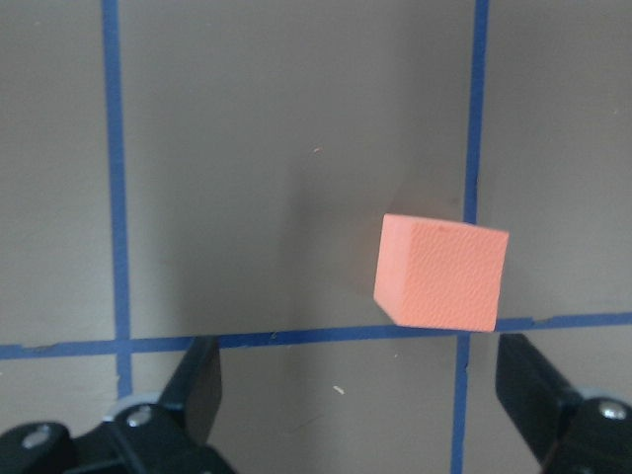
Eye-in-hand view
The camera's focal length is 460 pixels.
The lateral move that lines the hand up with the orange block is 5.3cm to the right.
The approach-axis offset between the TCP and the orange block is 11.2cm.
